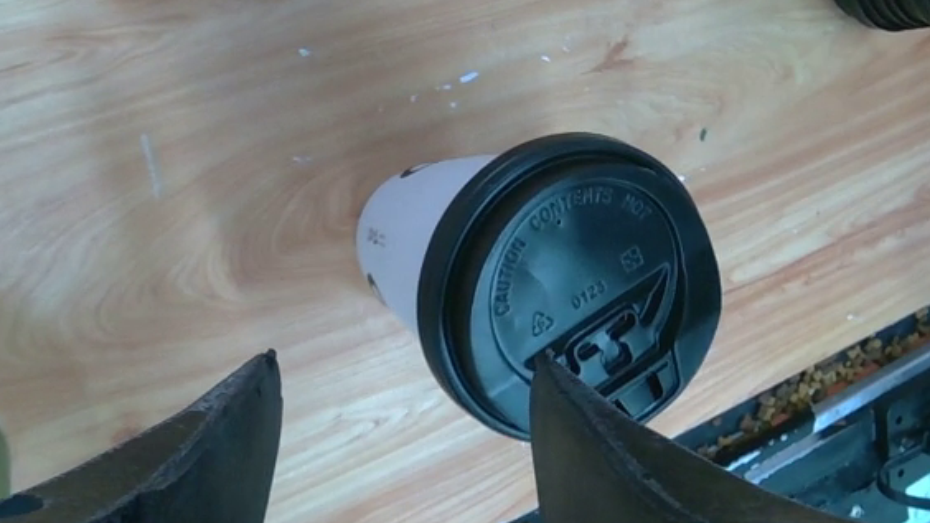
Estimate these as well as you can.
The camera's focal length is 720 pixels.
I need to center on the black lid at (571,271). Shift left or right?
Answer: right
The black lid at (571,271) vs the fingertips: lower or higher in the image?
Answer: higher
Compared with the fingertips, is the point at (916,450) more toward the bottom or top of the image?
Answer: bottom
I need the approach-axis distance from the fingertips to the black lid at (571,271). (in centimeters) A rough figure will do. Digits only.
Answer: 4
